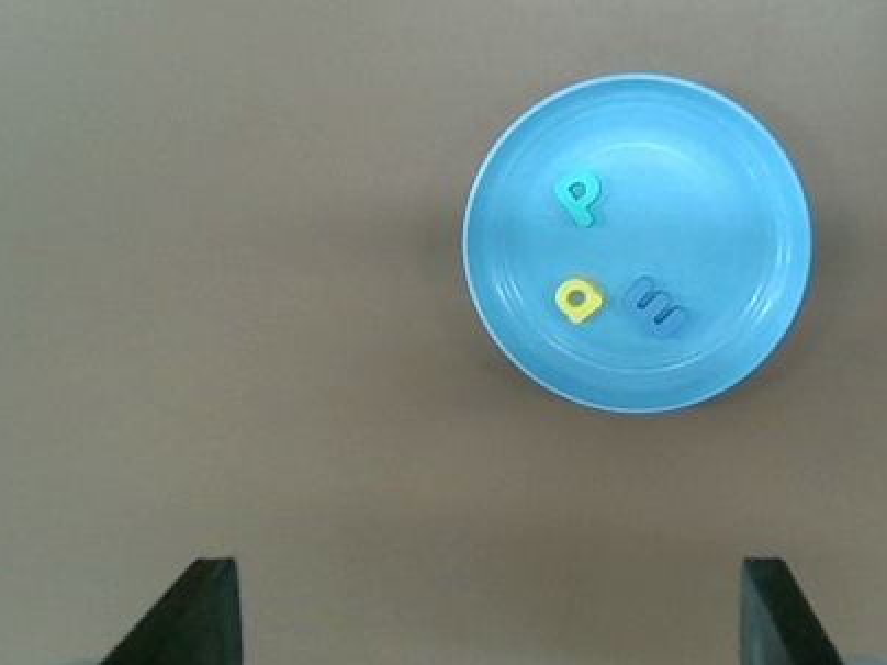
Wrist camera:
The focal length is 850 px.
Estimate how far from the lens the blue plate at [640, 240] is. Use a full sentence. The camera sees the blue plate at [640, 240] at a depth of 0.504 m.
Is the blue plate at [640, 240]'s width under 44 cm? Yes.
